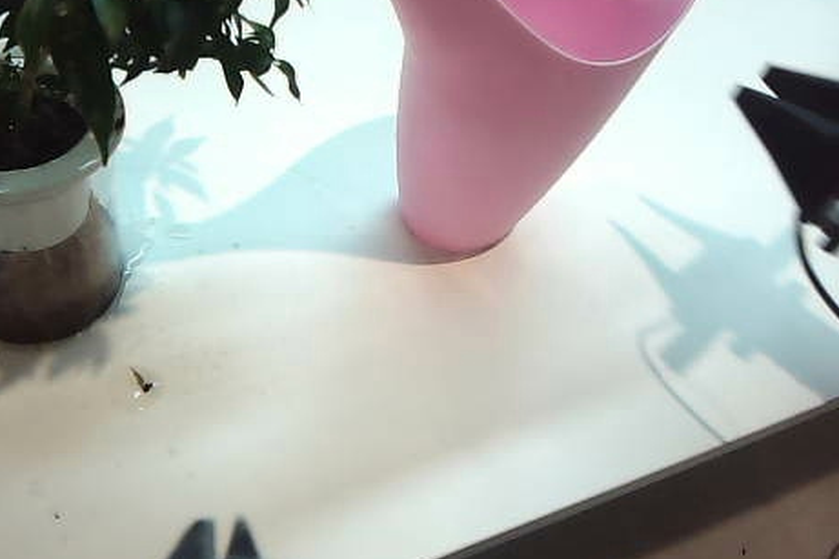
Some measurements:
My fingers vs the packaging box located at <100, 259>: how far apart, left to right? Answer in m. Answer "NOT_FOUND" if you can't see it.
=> NOT_FOUND
